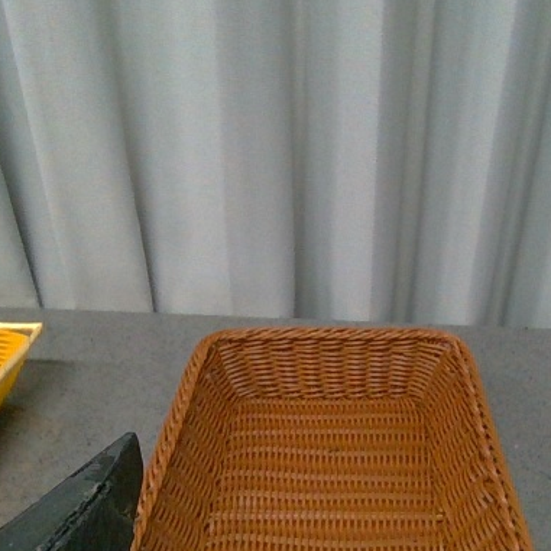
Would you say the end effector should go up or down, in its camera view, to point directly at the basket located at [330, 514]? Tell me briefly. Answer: Down, toward the basket located at [330, 514].
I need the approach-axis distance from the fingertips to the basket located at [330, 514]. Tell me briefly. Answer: Around 8.6 inches forward.
